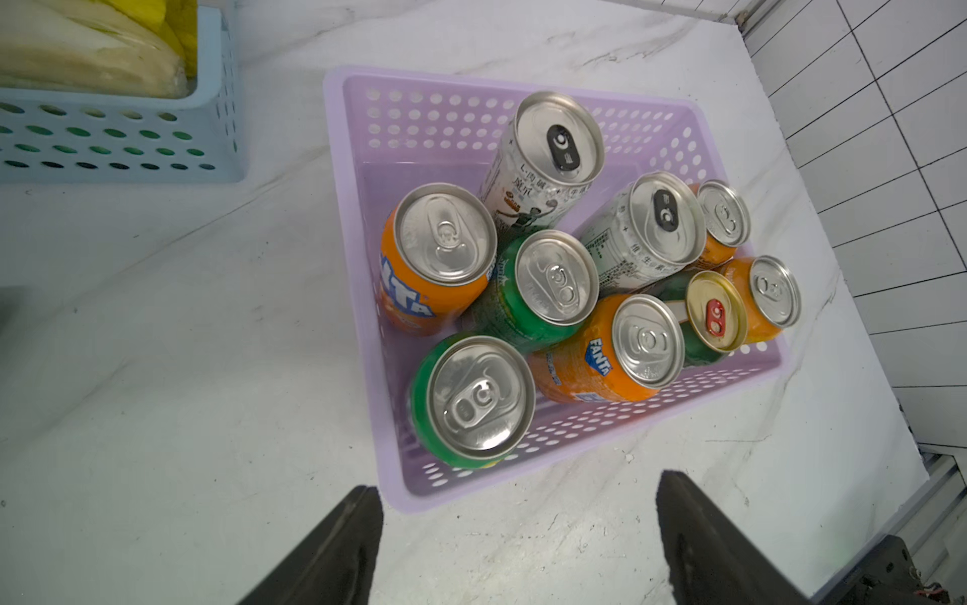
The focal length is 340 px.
Is it the lilac basket at (x=414, y=127) or the orange can at (x=438, y=244) that's closer to the gripper fingers?
orange can

I need to know whether the green can at (x=535, y=303) is less than 5 cm from the hand's fingertips. True or false?
false

left/right + up/down from the tool axis to the light blue basket at (x=109, y=152)
Report lengths in centimeters. No need to be exact. Positive means left and down.
(+23, -7)

